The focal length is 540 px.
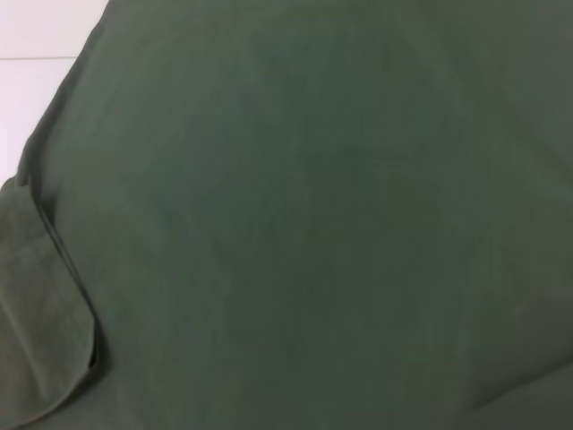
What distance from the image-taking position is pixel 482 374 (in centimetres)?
24.9

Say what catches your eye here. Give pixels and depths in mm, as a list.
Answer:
- shirt (313, 225): 322 mm

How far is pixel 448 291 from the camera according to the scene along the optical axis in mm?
272

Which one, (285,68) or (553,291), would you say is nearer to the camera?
(553,291)

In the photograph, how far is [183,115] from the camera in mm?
412

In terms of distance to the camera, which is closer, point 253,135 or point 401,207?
point 401,207

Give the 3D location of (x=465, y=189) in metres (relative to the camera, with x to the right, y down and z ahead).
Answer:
(0.093, -0.015, 0.294)

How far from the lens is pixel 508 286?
26.2 cm

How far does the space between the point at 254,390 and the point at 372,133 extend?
0.544 feet

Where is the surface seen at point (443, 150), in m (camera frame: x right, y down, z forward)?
(0.086, -0.037, 0.309)

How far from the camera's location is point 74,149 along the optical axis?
1.466 feet

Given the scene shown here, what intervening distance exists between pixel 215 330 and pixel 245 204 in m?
0.08

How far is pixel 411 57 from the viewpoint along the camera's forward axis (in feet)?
1.14

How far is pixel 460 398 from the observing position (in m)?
0.25

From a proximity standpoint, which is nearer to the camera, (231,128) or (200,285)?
(200,285)

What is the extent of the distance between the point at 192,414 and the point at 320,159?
0.17 meters

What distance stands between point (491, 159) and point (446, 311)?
0.287 feet

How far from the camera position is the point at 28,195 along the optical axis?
439mm
